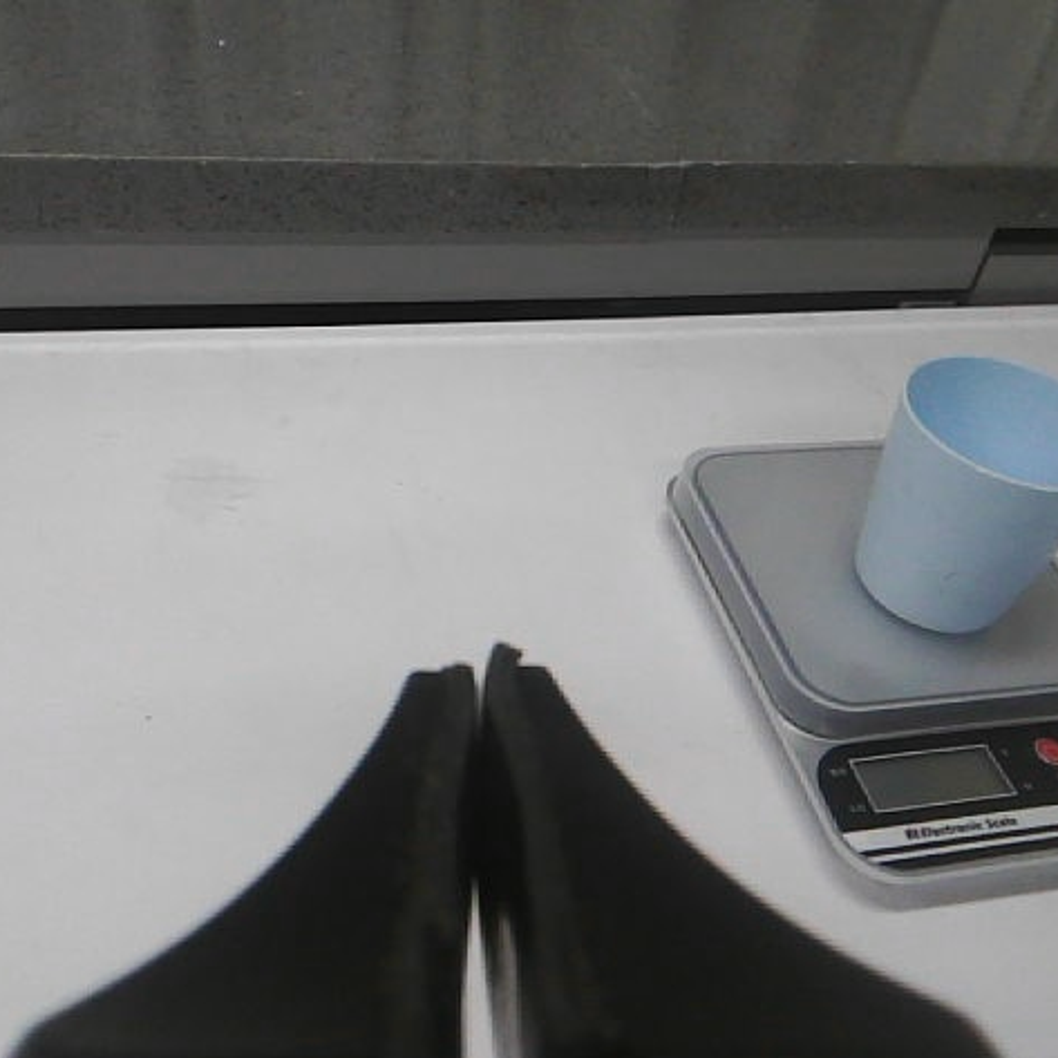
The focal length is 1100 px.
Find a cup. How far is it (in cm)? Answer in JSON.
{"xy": [962, 531], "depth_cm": 37.4}
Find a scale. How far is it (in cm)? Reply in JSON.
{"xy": [994, 759], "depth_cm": 39.3}
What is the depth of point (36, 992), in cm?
31.3
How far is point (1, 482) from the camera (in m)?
0.468
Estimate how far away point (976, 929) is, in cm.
35.9
